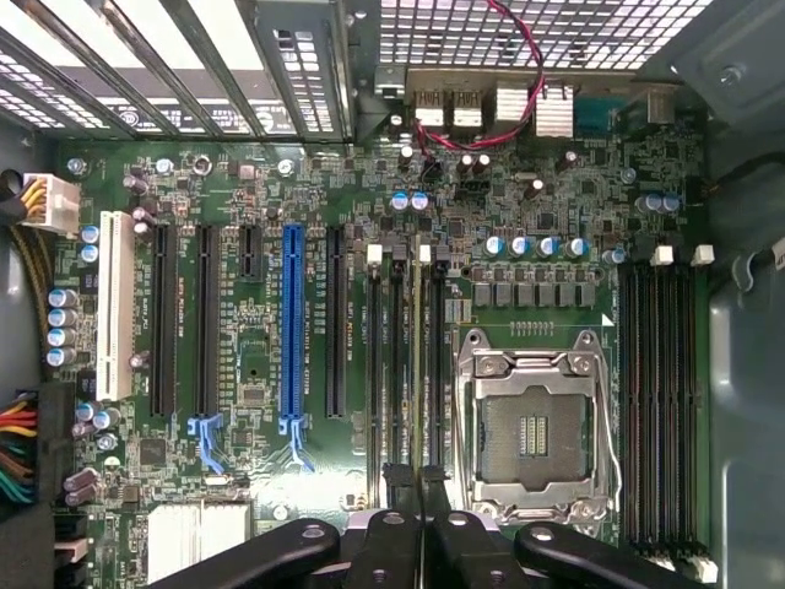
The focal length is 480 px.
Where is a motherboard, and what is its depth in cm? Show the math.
Position in the image: (298, 318)
Edges: (57, 367), (704, 336)
Size in the image = √((704 − 57)² + (367 − 336)²) = 648 px
Physical size ≈ 31.8 cm
Distance = focal length × physical size ÷ size in the image = 480 × 31.8 ÷ 648 = 23.6 cm
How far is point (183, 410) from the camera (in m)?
0.23
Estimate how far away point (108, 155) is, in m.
0.23
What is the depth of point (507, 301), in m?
0.23
